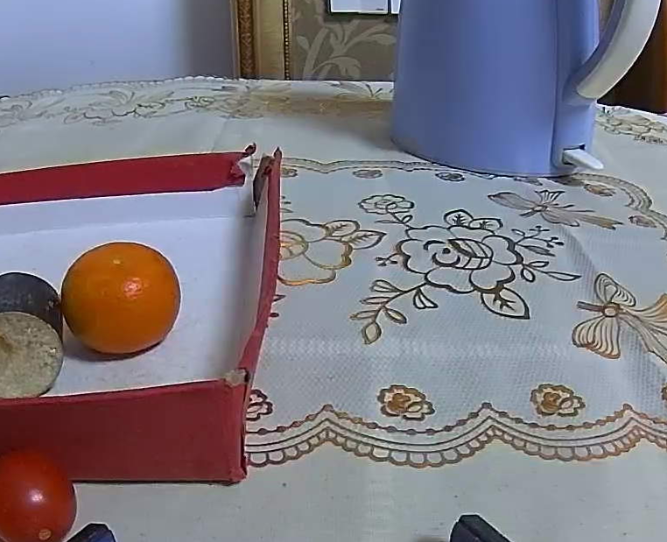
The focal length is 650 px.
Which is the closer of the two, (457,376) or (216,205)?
(457,376)

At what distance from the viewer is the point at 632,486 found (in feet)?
0.566

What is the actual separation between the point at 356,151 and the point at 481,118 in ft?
0.298

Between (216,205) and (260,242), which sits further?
(216,205)

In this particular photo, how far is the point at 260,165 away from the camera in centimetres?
31.8

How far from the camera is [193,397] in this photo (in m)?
0.158

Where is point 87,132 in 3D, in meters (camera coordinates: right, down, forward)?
(-0.197, -0.119, 0.503)

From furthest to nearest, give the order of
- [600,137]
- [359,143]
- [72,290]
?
[600,137] > [359,143] > [72,290]

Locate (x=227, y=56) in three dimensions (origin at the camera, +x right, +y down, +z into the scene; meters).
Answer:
(-0.158, -0.338, 0.973)

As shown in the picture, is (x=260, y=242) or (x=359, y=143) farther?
(x=359, y=143)

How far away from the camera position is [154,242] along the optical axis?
30.3cm

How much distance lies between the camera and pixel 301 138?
46.7 cm

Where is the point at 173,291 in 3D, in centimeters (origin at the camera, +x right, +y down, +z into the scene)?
(-5.6, 0.6, 22.4)

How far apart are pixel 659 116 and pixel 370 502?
2.003 ft

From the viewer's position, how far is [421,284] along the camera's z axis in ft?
0.913

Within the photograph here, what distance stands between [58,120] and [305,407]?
0.440m

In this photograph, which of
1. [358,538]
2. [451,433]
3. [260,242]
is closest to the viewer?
[358,538]

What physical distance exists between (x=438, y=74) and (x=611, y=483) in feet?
0.990

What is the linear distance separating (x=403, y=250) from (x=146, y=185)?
0.131 meters

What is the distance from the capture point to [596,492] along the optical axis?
0.559 feet

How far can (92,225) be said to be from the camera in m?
0.320

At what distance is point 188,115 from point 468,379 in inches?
15.57

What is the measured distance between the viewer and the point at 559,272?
289 mm
